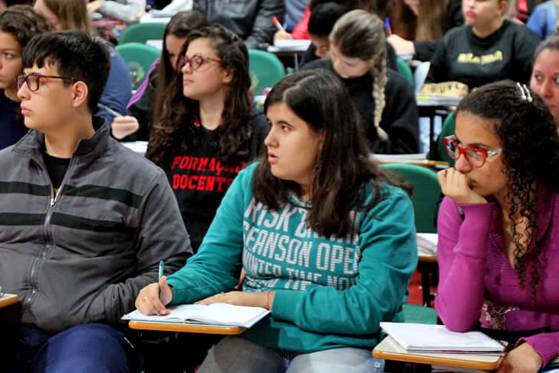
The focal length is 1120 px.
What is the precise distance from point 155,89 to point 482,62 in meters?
1.84

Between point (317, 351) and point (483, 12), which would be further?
point (483, 12)

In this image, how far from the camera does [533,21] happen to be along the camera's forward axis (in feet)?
19.6

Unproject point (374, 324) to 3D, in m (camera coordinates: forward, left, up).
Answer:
(2.56, -0.22, -0.32)

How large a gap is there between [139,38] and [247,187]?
381 cm

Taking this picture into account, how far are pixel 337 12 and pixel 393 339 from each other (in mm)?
2745

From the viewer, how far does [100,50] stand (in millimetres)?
3012

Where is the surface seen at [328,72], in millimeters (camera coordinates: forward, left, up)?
(2719, -118, 276)

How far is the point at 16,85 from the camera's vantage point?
375 centimetres

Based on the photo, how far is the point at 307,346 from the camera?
259 centimetres

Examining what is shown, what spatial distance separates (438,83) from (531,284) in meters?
2.79

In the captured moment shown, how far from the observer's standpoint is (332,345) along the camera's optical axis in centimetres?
259

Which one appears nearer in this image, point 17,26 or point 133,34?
point 17,26

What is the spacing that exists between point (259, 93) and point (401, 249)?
8.69 ft

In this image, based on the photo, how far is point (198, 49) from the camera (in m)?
3.47

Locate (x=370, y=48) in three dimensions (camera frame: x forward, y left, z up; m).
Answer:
(4.28, -0.34, 0.52)

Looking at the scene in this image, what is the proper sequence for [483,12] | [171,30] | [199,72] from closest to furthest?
[199,72] < [171,30] < [483,12]

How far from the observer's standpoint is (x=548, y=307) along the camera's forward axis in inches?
100

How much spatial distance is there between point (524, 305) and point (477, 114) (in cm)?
45

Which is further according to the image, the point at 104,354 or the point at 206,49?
the point at 206,49

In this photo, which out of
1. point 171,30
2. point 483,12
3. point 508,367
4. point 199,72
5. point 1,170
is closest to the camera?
point 508,367

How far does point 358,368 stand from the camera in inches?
98.9

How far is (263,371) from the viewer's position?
8.45 feet
